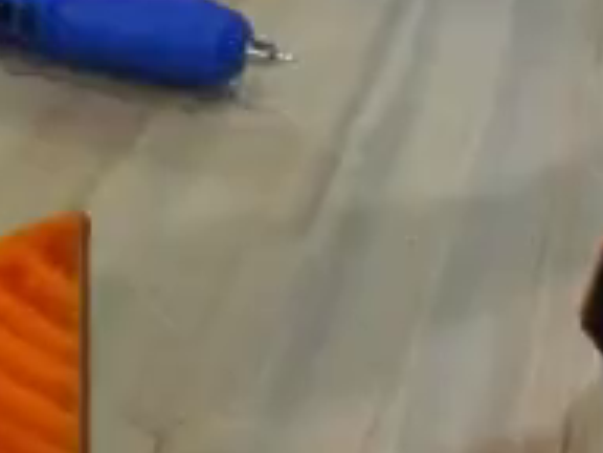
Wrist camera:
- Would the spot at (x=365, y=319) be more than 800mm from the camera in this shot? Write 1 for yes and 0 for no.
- 0
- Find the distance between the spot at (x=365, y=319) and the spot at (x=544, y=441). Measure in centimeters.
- about 7.6cm
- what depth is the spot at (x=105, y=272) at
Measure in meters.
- about 0.440m
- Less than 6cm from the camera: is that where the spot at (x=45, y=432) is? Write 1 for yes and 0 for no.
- 0
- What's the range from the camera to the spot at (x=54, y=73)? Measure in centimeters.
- about 55.6cm
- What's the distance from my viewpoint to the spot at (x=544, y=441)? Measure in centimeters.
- about 41.7cm
